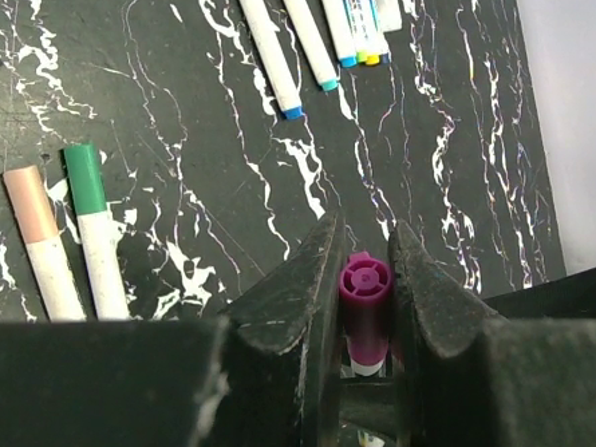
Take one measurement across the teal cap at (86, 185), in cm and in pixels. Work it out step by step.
True span ≈ 2.9 cm
Opposite edges: (79, 145), (91, 212)
Span in the image = √((91 − 79)² + (212 − 145)²) = 68 px
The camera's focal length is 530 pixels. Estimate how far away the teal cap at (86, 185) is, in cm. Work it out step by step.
Distance from the camera = focal length × true span / span in the image = 530 × 2.9 / 68 = 22.6 cm
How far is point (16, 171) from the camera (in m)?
0.205
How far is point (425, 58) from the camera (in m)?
0.457
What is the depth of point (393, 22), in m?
0.405
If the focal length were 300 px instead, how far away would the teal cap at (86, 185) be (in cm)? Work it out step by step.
Distance from the camera = focal length × true span / span in the image = 300 × 2.9 / 68 = 12.8 cm
